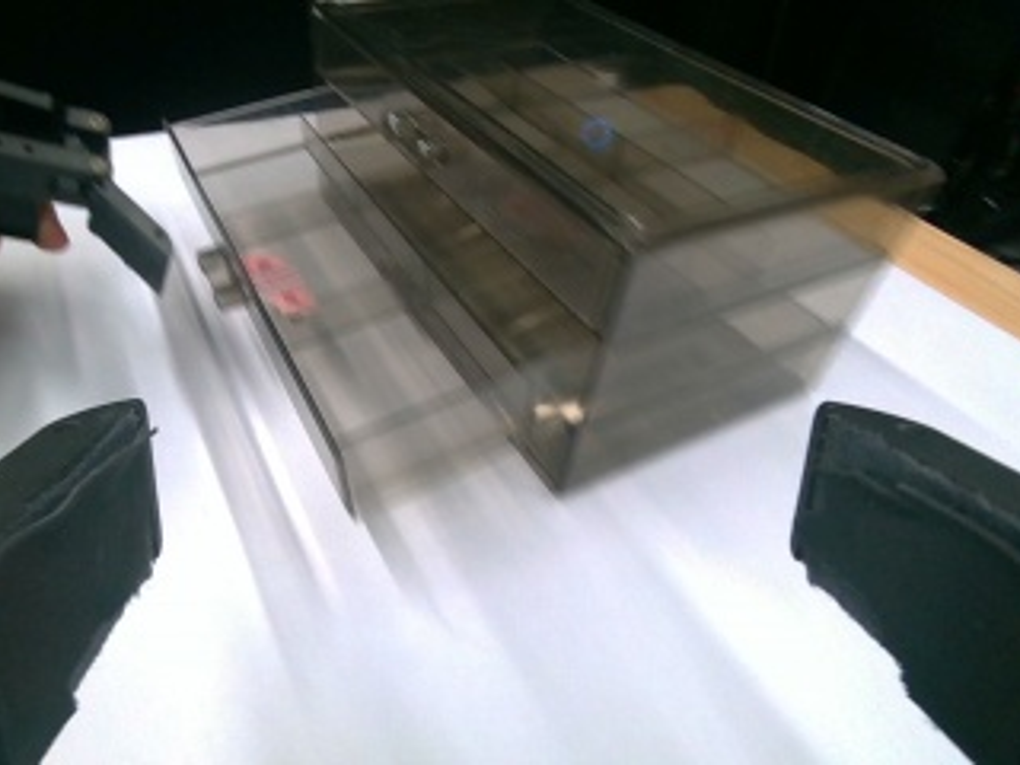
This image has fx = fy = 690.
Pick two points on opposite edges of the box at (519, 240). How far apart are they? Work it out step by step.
Physical span ~ 24.7 cm
Edges: (206, 265), (902, 210)
Apparent span = sqrt((902 - 206)**2 + (265 - 210)**2) = 698 px
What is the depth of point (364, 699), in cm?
19.7
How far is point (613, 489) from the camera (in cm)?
25.5
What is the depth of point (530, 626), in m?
0.215
